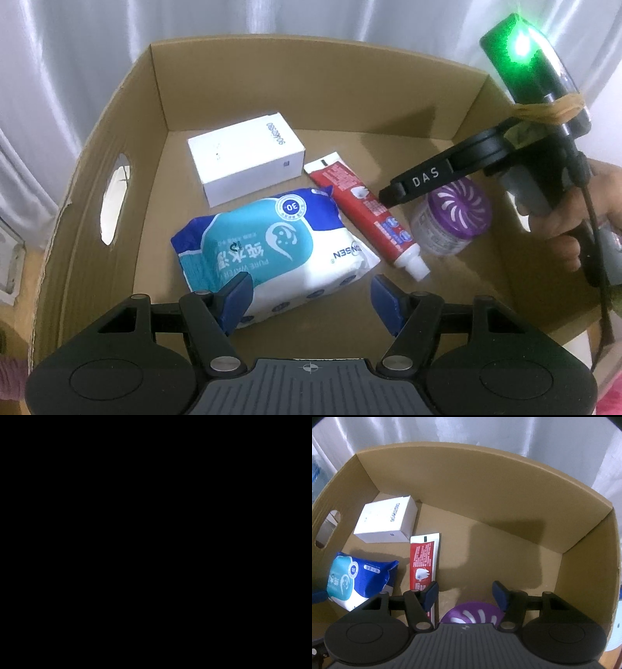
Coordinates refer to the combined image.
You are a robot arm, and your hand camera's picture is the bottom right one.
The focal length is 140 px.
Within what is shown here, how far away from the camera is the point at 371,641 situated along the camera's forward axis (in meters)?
0.037

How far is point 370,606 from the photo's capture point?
66 millimetres

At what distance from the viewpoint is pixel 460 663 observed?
1.35 inches

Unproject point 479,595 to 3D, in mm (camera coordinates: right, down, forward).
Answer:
(21, 63, 175)

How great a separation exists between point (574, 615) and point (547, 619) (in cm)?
1.6

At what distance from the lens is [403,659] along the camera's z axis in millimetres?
33

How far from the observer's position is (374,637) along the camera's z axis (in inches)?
1.57

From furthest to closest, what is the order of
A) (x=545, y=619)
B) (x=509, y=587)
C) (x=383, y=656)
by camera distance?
(x=509, y=587), (x=545, y=619), (x=383, y=656)

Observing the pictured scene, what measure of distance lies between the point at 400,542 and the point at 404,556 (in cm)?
2.4

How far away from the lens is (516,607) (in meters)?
0.070

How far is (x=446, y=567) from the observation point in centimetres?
19.1

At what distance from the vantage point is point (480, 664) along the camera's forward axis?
0.112 ft

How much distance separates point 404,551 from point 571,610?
0.692ft

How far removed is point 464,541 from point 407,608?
0.141m

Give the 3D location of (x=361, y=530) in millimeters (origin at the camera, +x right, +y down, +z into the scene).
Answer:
(-161, -24, 186)

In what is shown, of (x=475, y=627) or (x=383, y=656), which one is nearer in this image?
(x=383, y=656)

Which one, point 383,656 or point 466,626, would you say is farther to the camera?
point 466,626
